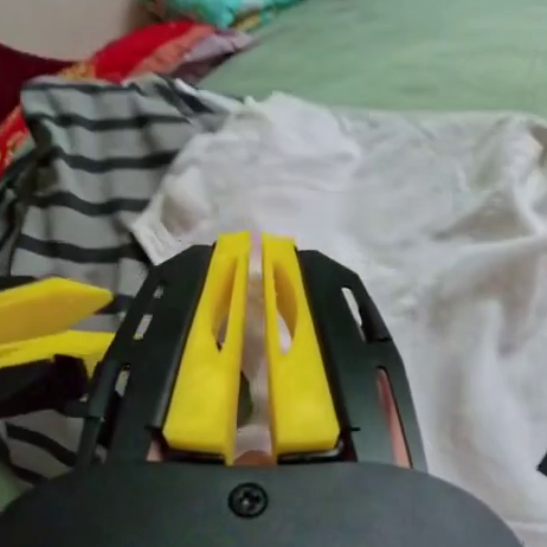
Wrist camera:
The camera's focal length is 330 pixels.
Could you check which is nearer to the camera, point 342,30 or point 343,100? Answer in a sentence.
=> Point 343,100 is closer.
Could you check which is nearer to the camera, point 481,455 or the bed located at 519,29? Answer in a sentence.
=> Point 481,455 is closer.
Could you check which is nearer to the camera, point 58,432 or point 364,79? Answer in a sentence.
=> Point 58,432 is closer.
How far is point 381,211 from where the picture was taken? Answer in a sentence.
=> It's roughly 240 millimetres from the lens.
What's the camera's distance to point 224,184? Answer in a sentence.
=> I'd say 238 millimetres.
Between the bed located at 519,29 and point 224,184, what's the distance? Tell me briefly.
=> About 501 millimetres apart.
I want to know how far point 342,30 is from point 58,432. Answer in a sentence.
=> I'd say 704 millimetres.
